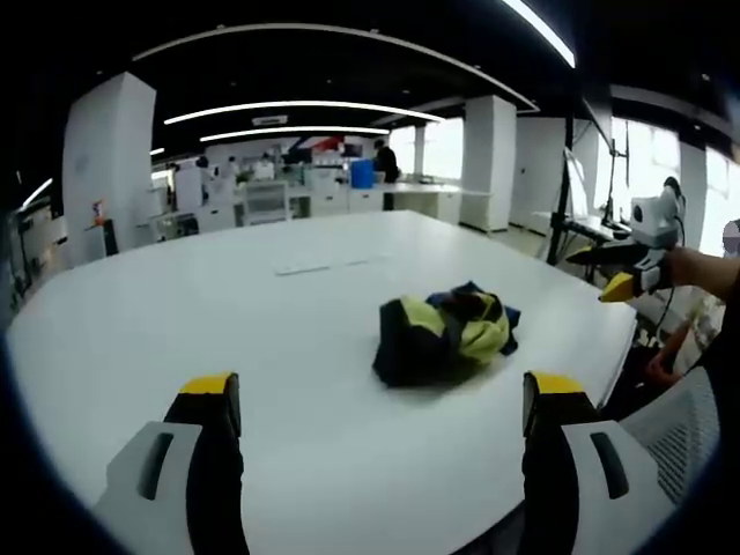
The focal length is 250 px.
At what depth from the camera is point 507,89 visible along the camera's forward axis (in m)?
2.875

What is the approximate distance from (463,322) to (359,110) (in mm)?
6862

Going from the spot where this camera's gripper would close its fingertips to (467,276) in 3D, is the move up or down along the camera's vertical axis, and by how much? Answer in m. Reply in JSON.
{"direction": "up", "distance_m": 0.041}

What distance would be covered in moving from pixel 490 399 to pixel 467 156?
4943 millimetres

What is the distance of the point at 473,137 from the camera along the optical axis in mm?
3968

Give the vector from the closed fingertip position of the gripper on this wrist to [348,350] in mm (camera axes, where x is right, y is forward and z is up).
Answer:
(-41, 200, -56)

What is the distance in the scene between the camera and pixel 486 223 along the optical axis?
4.113 meters

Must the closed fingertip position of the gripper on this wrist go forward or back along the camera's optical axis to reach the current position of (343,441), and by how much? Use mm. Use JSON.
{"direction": "forward", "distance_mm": 74}

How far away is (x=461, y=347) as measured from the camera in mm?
270

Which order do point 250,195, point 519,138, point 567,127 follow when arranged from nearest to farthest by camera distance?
point 567,127, point 250,195, point 519,138

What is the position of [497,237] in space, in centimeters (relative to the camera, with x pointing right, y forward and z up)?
(206.2, 393.8, 62.1)

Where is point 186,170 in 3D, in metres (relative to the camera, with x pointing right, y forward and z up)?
(-1.864, 1.666, 0.988)

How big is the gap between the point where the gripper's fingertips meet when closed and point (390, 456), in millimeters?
135

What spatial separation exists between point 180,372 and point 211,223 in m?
2.231

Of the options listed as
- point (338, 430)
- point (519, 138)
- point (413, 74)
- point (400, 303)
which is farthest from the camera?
point (519, 138)

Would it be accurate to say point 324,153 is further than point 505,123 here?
Yes

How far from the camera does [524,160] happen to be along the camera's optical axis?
4.074 metres

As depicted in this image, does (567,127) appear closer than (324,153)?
Yes

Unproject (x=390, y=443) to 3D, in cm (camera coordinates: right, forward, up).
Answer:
(1.0, 19.8, -16.6)

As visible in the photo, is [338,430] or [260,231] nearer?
[338,430]

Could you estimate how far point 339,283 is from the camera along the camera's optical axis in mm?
510

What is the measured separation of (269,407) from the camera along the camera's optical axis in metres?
0.225

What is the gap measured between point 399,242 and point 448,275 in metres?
0.266

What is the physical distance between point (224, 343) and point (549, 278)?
29.78 inches

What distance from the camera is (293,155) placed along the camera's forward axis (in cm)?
550.4

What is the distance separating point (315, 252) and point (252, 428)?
0.532m

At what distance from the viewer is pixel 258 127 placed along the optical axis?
16.950ft
